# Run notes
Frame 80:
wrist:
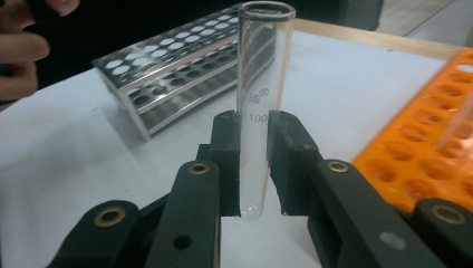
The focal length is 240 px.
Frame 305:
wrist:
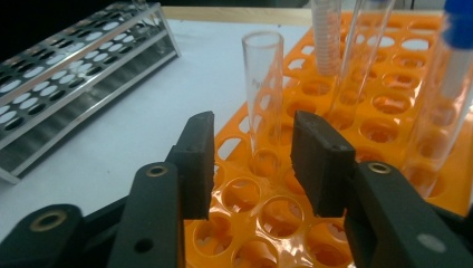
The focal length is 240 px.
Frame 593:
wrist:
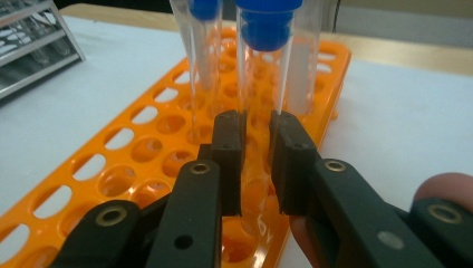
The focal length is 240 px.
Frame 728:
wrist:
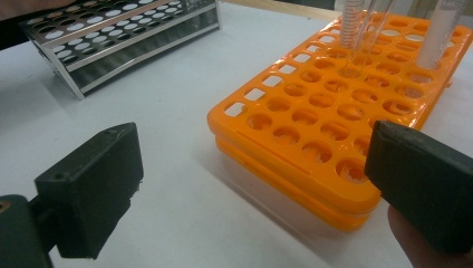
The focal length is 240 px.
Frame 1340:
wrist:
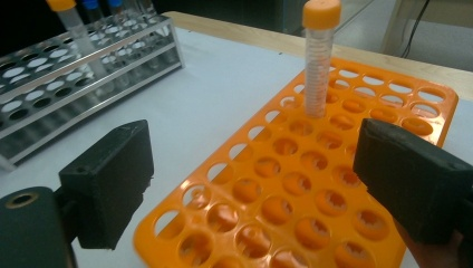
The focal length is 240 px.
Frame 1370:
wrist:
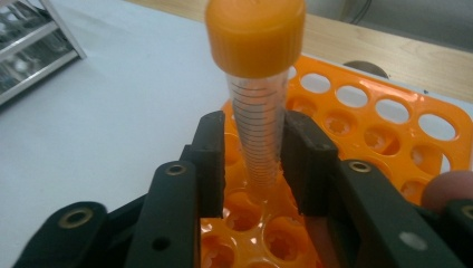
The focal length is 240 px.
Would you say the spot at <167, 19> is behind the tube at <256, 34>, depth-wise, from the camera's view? yes
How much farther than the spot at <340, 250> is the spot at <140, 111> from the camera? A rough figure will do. The distance from the camera to the spot at <140, 111> minus the distance to the spot at <340, 250> comes out to 14cm.
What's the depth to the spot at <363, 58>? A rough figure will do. Seen from the camera, the spot at <363, 58> lies at a depth of 26cm.
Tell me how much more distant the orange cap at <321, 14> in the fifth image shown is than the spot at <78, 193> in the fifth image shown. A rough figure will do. The offset in depth of the orange cap at <321, 14> in the fifth image shown relative to the spot at <78, 193> in the fifth image shown is 7cm.
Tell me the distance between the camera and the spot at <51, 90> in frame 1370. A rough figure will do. The photo places the spot at <51, 90> in frame 1370 at a depth of 23cm.
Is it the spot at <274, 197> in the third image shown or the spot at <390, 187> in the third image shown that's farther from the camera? Between the spot at <274, 197> in the third image shown and the spot at <390, 187> in the third image shown, the object deeper in the scene is the spot at <390, 187> in the third image shown.
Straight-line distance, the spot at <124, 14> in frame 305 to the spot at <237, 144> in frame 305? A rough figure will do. Between the spot at <124, 14> in frame 305 and the spot at <237, 144> in frame 305, the distance is 25cm.
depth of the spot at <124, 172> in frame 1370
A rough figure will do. Relative to the camera, the spot at <124, 172> in frame 1370 sits at a depth of 18cm.
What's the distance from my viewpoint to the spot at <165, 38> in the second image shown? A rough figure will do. The spot at <165, 38> in the second image shown has a depth from the camera of 32cm.
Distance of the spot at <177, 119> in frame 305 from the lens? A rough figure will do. Along the camera's viewing axis, the spot at <177, 119> in frame 305 is 25cm out.
